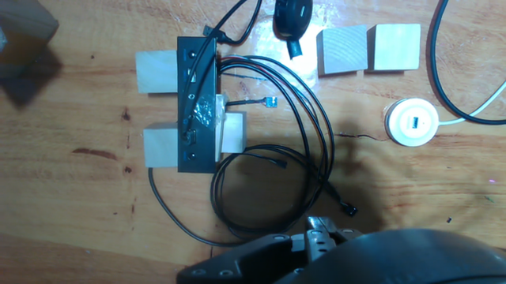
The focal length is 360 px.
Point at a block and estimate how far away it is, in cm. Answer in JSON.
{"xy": [341, 42], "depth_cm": 40.1}
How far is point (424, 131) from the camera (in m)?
0.44
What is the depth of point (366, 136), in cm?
46.5
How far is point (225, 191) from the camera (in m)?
0.49
